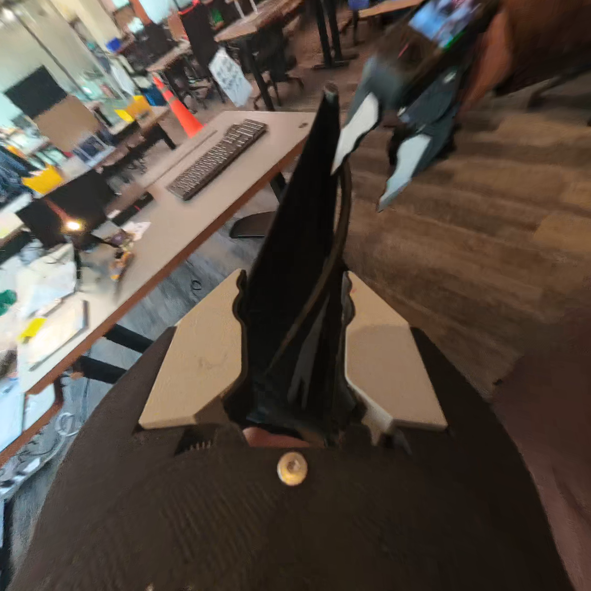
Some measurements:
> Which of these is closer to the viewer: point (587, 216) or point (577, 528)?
When point (587, 216) and point (577, 528) are compared by distance to the camera, the closer is point (577, 528).
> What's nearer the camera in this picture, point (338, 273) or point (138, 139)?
Comparing point (338, 273) and point (138, 139), the smaller distance from the camera belongs to point (338, 273).
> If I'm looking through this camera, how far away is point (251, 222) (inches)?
From where the picture was taken, point (251, 222) is about 28.7 in away.
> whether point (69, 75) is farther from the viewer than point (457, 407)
yes
